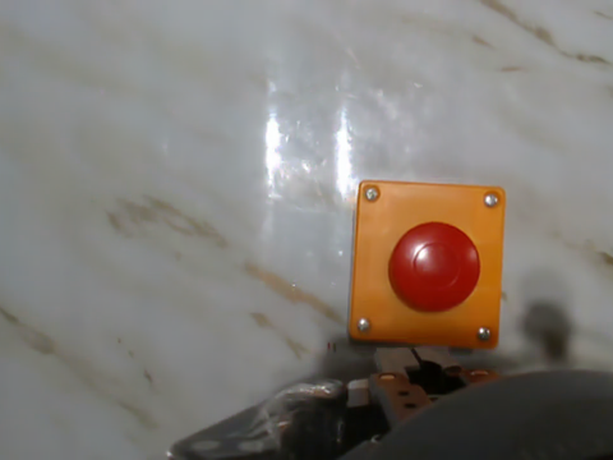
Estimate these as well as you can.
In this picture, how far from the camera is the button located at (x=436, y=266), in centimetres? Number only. 26.5
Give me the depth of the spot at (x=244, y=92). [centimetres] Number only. 35.7
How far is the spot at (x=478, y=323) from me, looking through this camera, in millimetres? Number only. 280
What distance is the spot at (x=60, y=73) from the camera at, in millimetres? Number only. 364
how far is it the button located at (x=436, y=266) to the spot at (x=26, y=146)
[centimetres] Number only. 26.2
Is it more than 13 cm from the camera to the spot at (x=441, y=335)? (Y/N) Y
